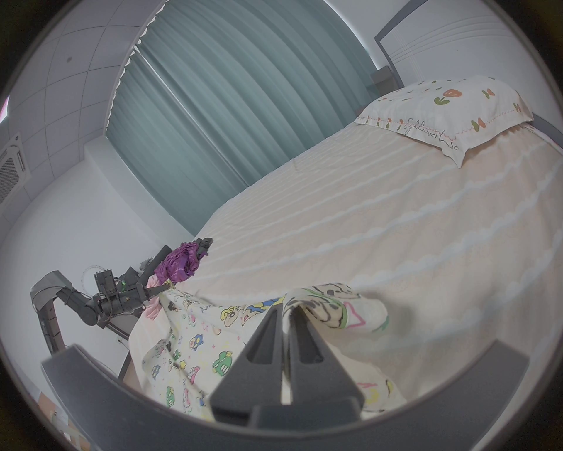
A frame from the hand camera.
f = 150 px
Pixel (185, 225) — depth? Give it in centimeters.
roughly 236.2 cm
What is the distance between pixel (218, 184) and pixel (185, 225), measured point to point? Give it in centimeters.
roughly 119.1 cm
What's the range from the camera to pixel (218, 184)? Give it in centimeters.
roughly 172.5 cm
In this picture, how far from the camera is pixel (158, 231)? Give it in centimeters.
roughly 208.8 cm
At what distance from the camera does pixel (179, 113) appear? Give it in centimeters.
roughly 121.1 cm
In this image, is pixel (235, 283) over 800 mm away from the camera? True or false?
false
